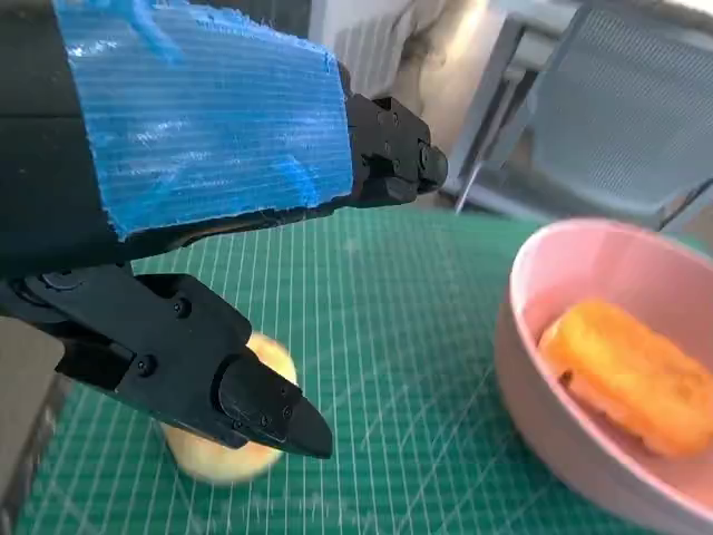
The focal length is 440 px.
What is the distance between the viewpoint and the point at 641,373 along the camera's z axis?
265 millimetres

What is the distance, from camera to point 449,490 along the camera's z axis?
0.250m

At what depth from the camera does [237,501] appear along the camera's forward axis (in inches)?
8.93

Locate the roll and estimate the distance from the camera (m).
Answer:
(221, 465), 0.216 m

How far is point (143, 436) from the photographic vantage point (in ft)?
0.786

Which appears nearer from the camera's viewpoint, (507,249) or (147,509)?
(147,509)

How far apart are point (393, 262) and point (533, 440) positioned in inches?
7.01

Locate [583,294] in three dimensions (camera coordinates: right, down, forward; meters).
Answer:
(0.172, 0.018, 0.328)

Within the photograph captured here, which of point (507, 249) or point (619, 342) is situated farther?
point (507, 249)

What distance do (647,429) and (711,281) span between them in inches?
4.76

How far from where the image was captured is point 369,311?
329 millimetres

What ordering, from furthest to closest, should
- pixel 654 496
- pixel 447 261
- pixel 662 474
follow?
pixel 447 261 > pixel 662 474 > pixel 654 496

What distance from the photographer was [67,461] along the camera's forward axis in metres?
0.224

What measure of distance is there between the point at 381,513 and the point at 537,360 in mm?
118

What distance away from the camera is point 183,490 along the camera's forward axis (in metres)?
0.225

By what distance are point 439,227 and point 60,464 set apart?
32.8 cm

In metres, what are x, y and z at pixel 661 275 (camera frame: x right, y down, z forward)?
(0.223, 0.004, 0.315)

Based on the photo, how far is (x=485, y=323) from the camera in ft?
1.118
